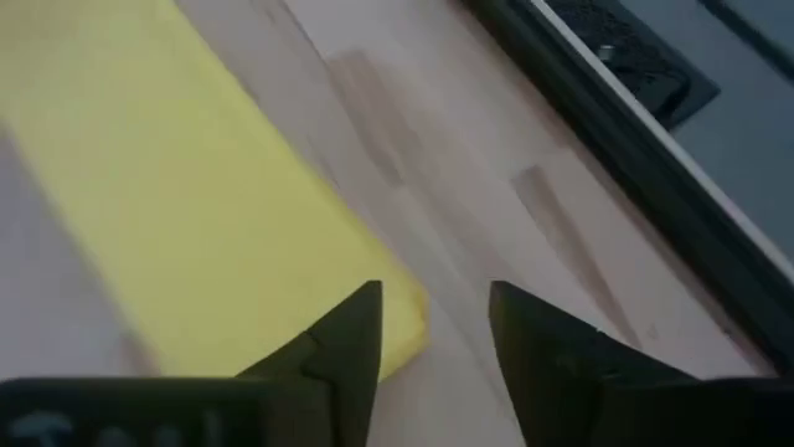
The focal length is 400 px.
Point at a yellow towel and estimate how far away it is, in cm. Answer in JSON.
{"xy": [230, 248], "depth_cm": 19.4}
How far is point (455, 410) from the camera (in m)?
0.172
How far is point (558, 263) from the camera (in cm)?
19.4
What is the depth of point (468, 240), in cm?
19.8
